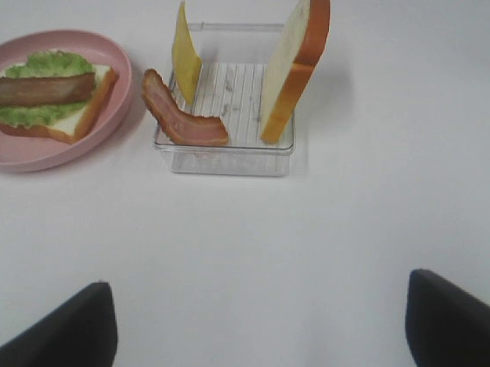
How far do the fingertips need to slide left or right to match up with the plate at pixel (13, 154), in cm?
24.3 cm to the left, roughly.

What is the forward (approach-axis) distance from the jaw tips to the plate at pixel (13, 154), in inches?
Approximately 13.6 in.

